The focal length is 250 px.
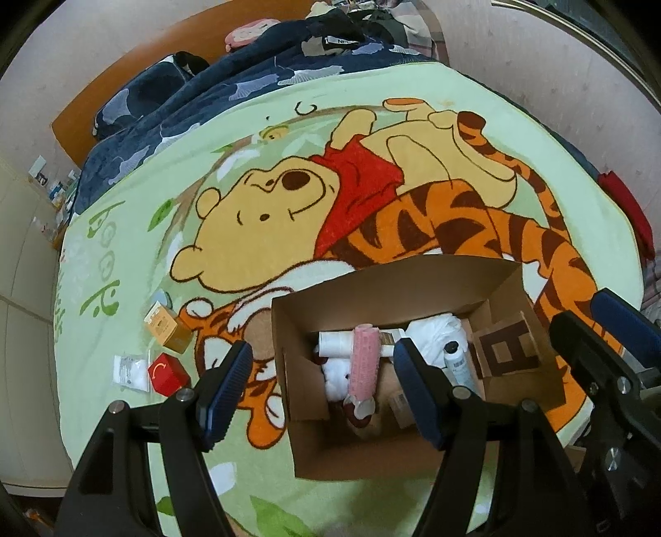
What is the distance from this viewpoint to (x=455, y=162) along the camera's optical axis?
1.425 feet

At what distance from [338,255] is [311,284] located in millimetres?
59

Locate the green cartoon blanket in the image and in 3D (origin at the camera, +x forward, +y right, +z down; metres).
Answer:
(180, 164), at (0.571, -0.395, -0.309)

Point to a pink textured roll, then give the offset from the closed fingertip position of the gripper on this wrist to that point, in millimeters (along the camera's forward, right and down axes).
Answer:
(364, 364), offset (116, 41, 55)

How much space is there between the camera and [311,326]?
256 mm

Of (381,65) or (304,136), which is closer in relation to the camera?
(304,136)

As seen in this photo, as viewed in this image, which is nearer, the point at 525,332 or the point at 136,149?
the point at 525,332

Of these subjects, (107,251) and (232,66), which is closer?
(107,251)

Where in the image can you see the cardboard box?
(360, 459)

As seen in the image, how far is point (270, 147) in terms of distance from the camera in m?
0.51

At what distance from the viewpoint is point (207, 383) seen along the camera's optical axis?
0.08m

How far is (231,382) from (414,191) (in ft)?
1.38

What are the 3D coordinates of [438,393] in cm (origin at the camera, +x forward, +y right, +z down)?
(7.5, 4.0, 4.1)

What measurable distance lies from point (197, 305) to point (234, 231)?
0.15m

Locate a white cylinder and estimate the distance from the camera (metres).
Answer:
(335, 343), 0.272 metres

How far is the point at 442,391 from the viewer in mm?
76

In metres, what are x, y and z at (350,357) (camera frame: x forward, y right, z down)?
(0.258, 0.028, 0.086)

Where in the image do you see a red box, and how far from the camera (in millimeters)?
(167, 374), 309 millimeters

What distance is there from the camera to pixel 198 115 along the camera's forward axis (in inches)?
27.35

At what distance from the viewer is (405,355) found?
0.10 m

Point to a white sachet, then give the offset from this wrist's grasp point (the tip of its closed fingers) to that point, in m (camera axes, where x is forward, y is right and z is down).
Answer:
(132, 370), offset (0.198, -0.334, 0.130)

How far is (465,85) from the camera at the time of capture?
579 mm

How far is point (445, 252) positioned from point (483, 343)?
0.16 metres
